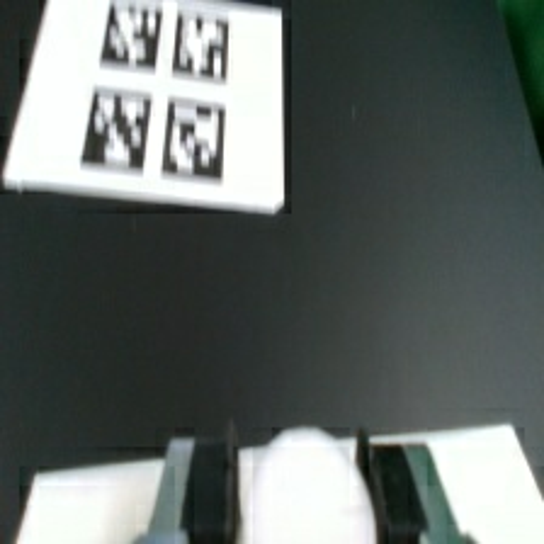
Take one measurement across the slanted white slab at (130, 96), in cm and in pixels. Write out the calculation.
Real size ~ 20.9 cm
Opposite edges: (28, 87), (282, 110)
Apparent size = sqrt((282 - 28)**2 + (110 - 87)**2) = 255 px
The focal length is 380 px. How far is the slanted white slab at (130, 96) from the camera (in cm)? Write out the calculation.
Distance from the camera = focal length * real size / apparent size = 380 * 20.9 / 255 = 31.1 cm
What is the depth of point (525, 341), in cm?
29.0
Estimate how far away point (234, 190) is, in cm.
30.4
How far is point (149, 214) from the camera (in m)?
0.289
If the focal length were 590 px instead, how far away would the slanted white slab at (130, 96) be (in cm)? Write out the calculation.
Distance from the camera = focal length * real size / apparent size = 590 * 20.9 / 255 = 48.4 cm
